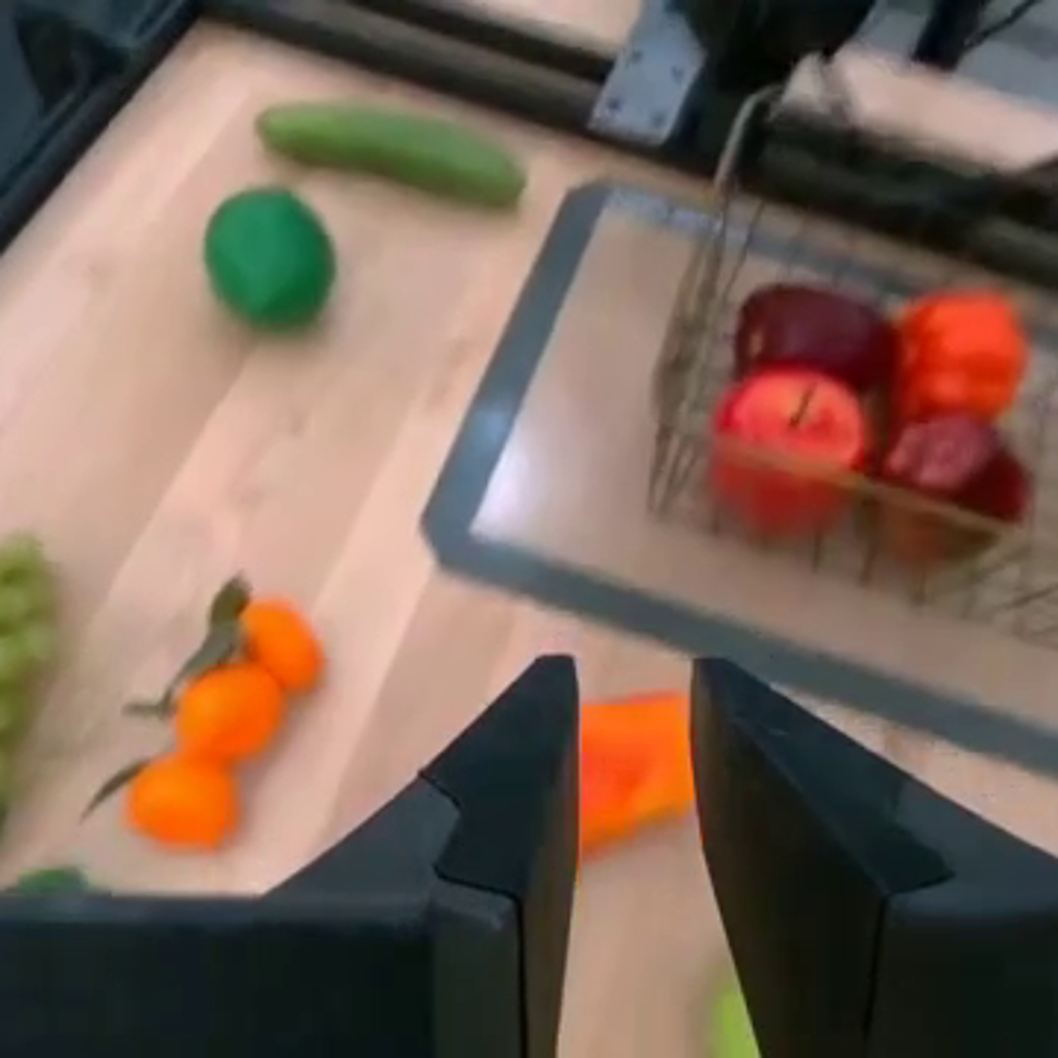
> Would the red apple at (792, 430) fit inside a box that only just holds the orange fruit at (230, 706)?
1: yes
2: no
2: no
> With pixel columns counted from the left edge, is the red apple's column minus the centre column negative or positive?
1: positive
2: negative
1: positive
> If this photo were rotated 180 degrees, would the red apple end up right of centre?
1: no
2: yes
1: no
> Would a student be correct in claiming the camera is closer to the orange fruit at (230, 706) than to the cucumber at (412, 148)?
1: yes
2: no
1: yes
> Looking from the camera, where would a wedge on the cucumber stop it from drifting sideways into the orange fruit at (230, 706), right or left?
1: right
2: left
2: left
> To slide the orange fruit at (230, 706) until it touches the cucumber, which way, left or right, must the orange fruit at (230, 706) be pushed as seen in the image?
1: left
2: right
2: right
